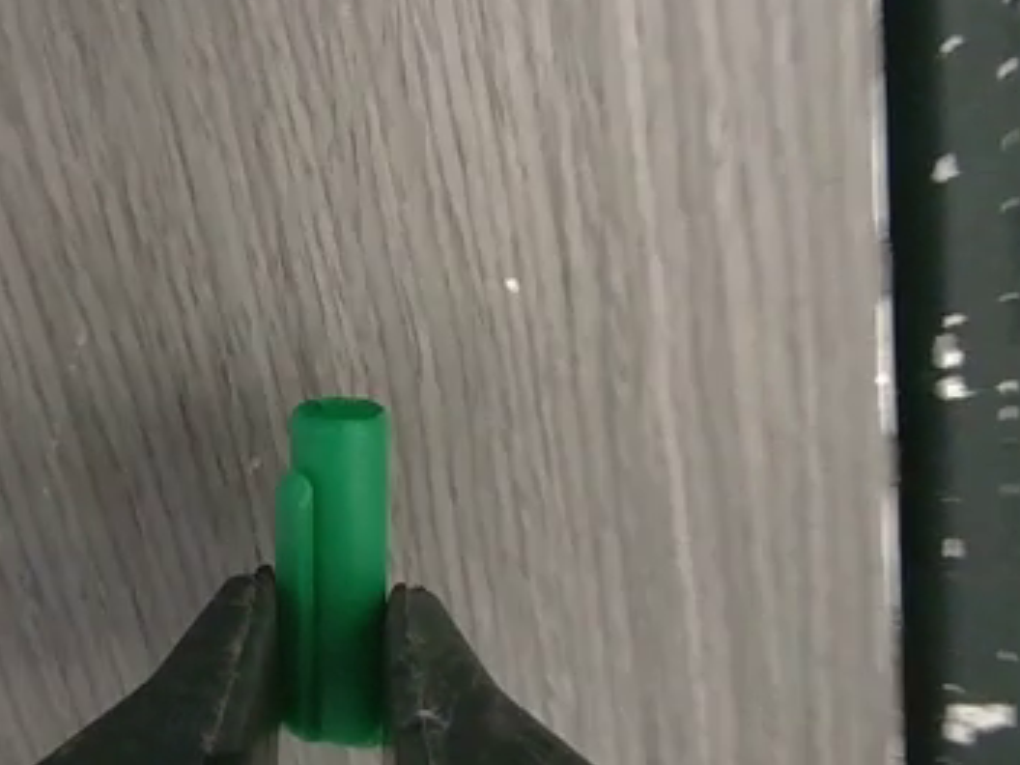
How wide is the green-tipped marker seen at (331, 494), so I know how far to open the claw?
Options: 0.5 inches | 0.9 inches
0.5 inches
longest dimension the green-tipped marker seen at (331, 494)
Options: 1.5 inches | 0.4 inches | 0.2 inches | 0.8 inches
1.5 inches
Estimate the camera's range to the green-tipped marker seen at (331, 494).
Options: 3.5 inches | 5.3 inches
5.3 inches
